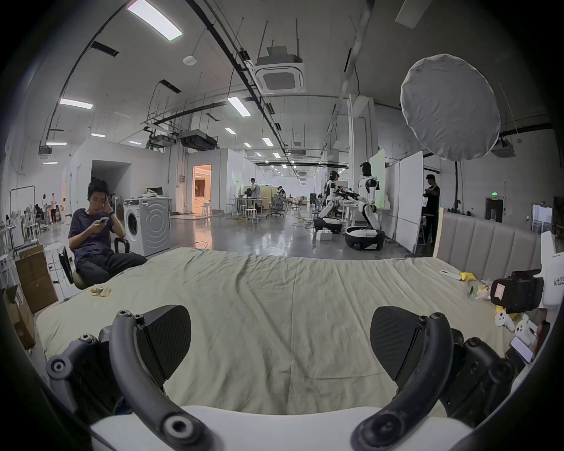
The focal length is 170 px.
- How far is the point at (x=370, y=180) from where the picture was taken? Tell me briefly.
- Seen from the camera, the point at (x=370, y=180) lies at a depth of 249.9cm.
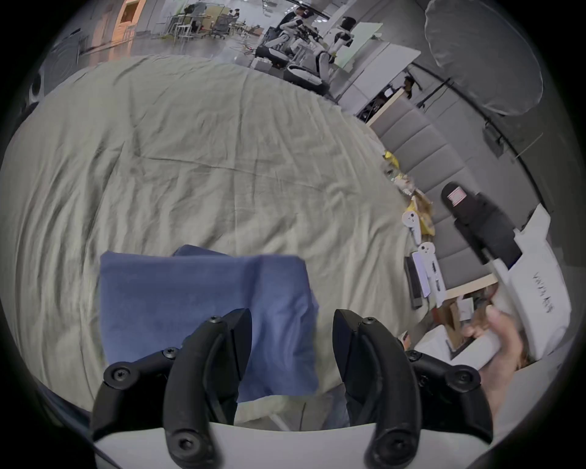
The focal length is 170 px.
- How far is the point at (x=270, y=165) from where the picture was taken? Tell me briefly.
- Seen from the camera, the point at (x=270, y=165) lies at a depth of 31.1cm.
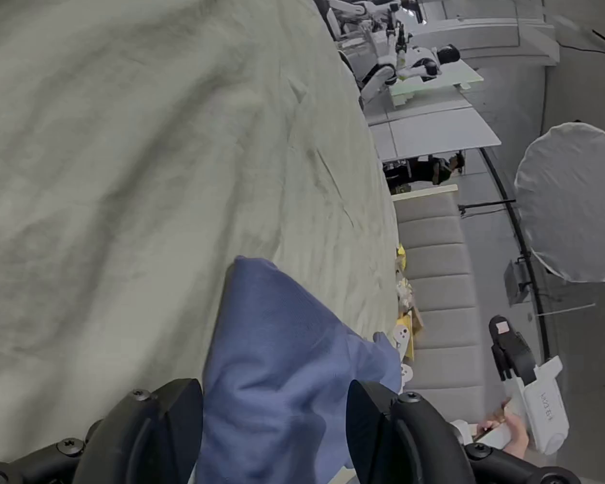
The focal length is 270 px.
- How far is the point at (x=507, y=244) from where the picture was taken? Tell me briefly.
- Seen from the camera, the point at (x=507, y=244) lies at a depth of 623.9cm.
